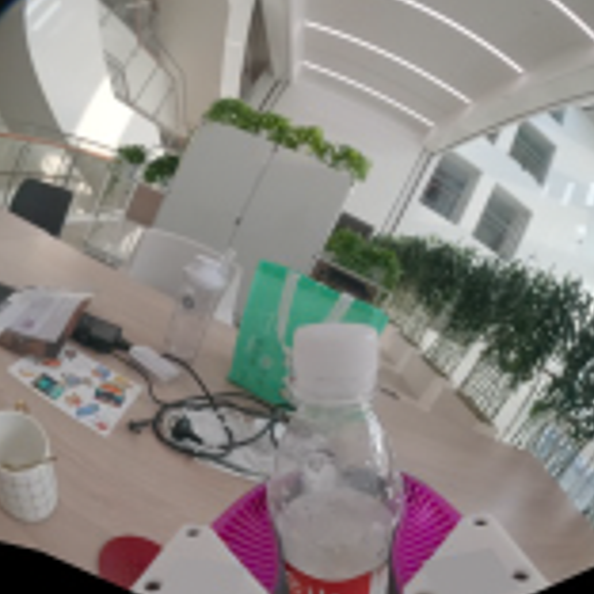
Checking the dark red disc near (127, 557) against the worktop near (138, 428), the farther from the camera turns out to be the worktop.
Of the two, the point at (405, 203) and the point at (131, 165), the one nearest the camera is the point at (131, 165).
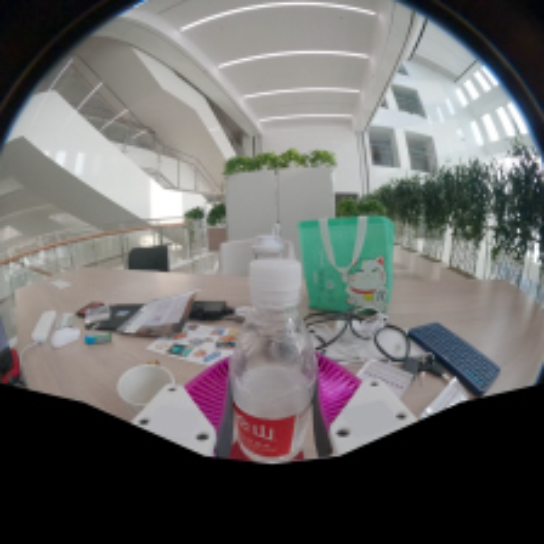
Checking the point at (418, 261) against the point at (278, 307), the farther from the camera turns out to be the point at (418, 261).
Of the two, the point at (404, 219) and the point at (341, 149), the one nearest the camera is the point at (404, 219).
